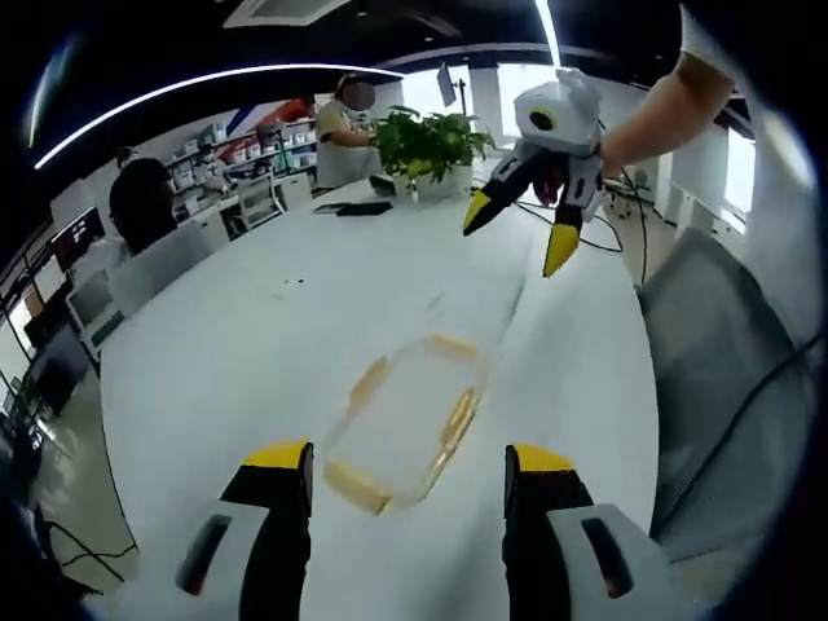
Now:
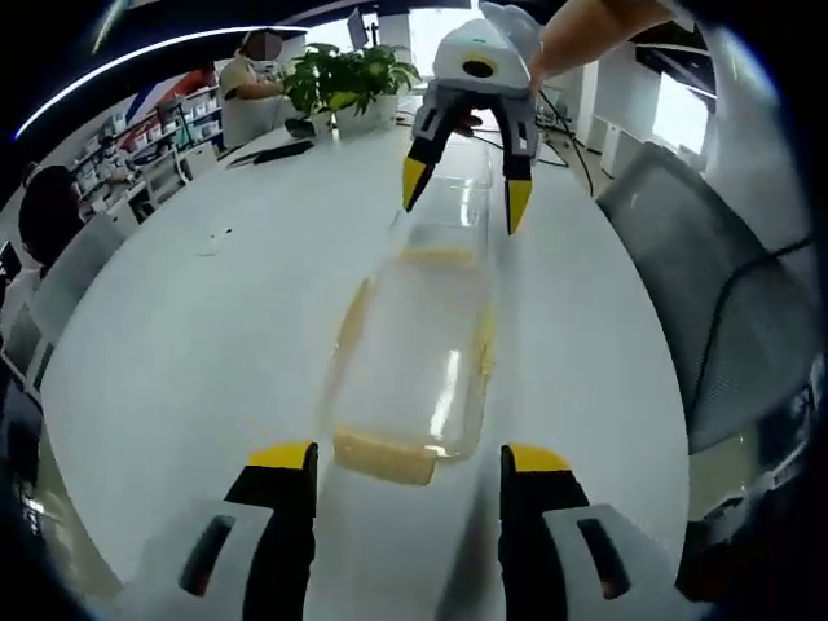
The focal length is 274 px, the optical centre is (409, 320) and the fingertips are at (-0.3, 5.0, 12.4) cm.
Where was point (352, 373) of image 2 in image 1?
[351, 430]
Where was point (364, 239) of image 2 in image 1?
[402, 317]
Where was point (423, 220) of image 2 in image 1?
[455, 307]
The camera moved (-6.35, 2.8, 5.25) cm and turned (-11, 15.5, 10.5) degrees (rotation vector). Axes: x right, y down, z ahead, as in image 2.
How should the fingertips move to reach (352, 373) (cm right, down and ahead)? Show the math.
In image 1: (351, 430)
Lens distortion: small
Corrected for the turn = (351, 430) rotated by (11, -15.5, -10.5) degrees = (291, 395)
Disparity in x = 291 - 352 = -61 px
Pixels from centre = 291 - 409 = -118 px
Depth = (focal length * move right - pixels from centre * move ahead) / disparity = (274 * (-6.35) - (-118) * 5.25) / (-61) = (-1739.9 - (-619.5)) / (-61) = -1120.4 / (-61) = 18.4 cm
Right of the camera ~ -4.0 cm
Down from the camera ~ 3.6 cm
Offset = (right, down, depth) - fingertips = (-4.0, 3.6, 18.4) - (-0.3, 5.0, 12.4) = (-3.7, -1.4, 6.0) cm
Is that point where the fingertips would close? no
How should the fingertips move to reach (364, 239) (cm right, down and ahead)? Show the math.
In image 1: (402, 317)
Lens distortion: small
Corrected for the turn = (402, 317) rotated by (11, -15.5, -10.5) degrees = (319, 271)
Disparity in x = 319 - 364 = -45 px
Pixels from centre = 319 - 409 = -90 px
Depth = (focal length * move right - pixels from centre * move ahead) / disparity = (274 * (-6.35) - (-90) * 5.25) / (-45) = (-1739.9 - (-472.5)) / (-45) = -1267.4 / (-45) = 28.2 cm
Right of the camera ~ -4.9 cm
Down from the camera ~ -8.7 cm
Offset = (right, down, depth) - fingertips = (-4.9, -8.7, 28.2) - (-0.3, 5.0, 12.4) = (-4.6, -13.7, 15.8) cm
Is that point where the fingertips would close? no
